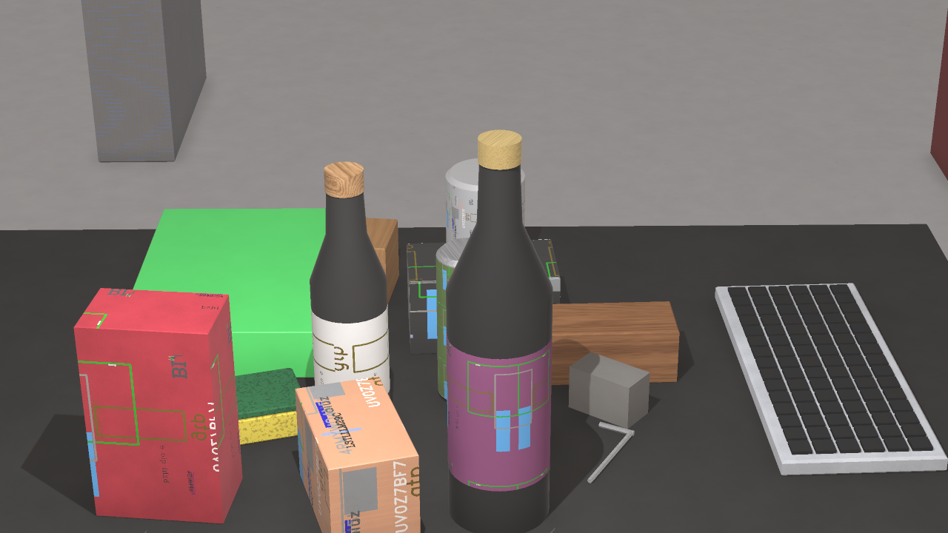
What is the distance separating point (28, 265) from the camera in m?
1.69

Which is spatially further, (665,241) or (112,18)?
(112,18)

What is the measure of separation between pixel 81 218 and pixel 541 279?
9.301 ft

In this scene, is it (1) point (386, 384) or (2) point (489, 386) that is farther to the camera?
(1) point (386, 384)

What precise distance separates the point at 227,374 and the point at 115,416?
0.284 feet

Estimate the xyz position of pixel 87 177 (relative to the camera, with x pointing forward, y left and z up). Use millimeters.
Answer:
(4103, 911, 211)

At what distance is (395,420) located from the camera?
127.9 cm

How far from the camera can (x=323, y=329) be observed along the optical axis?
53.06 inches

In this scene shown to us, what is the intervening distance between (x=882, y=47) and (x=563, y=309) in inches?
143.24

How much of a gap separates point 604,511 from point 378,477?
0.19m

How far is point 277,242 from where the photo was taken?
1.63 meters

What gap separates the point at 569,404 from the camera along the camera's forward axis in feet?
4.74

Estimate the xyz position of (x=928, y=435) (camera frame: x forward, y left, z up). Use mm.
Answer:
(1379, -360, -134)

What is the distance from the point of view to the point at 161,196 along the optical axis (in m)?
4.00

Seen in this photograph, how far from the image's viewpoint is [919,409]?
1.41 meters

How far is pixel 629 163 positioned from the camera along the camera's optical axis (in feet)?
13.66

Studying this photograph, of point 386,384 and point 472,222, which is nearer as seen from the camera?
point 386,384
